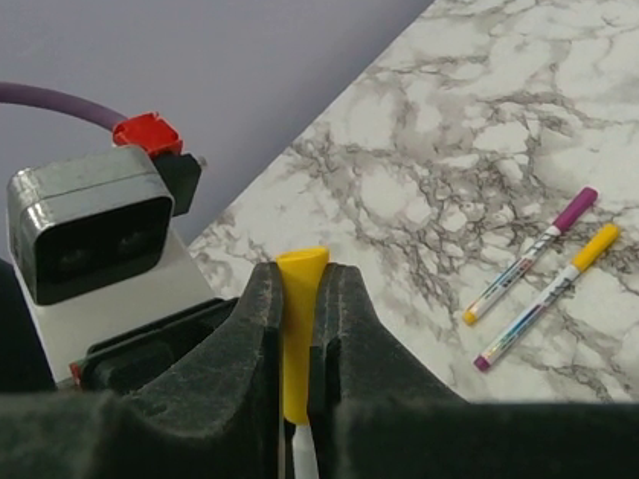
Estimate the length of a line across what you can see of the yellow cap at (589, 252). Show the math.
True span ≈ 4.2 cm
Edges: (575, 267), (616, 226)
Apparent span = √((616 - 575)² + (267 - 226)²) = 58 px
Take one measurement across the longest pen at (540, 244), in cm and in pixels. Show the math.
True span ≈ 14.2 cm
Edges: (465, 322), (594, 189)
Apparent span = √((594 - 465)² + (322 - 189)²) = 185 px
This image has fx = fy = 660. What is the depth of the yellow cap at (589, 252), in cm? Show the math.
Distance from the camera = focal length × true span / apparent span = 660 × 4.2 / 58 = 47.8 cm
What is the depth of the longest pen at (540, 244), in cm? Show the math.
Distance from the camera = focal length × true span / apparent span = 660 × 14.2 / 185 = 50.7 cm
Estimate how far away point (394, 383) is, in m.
0.081
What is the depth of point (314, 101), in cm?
85.0
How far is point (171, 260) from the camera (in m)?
0.223
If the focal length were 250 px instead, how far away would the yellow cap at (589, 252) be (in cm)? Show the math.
Distance from the camera = focal length × true span / apparent span = 250 × 4.2 / 58 = 18.1 cm
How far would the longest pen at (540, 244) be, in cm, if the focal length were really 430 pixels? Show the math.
Distance from the camera = focal length × true span / apparent span = 430 × 14.2 / 185 = 33.0 cm
